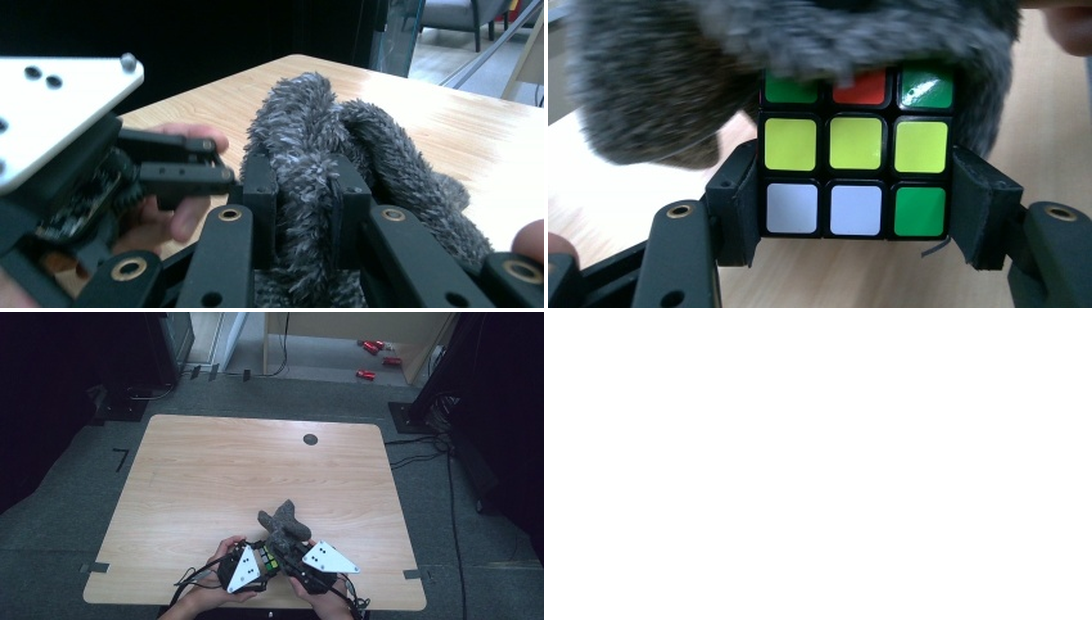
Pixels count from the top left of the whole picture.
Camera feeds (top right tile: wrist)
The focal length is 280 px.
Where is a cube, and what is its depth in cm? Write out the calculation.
Location: (856, 186)
Endpoints: (758, 150), (949, 150)
Apparent size = 949 − 758 = 191 px
Real size ≈ 5.8 cm
Distance = focal length × real size ÷ apparent size = 280 × 5.8 ÷ 191 = 8.5 cm
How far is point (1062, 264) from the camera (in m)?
0.049
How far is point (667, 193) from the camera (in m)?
0.235
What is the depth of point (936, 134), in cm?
8.3
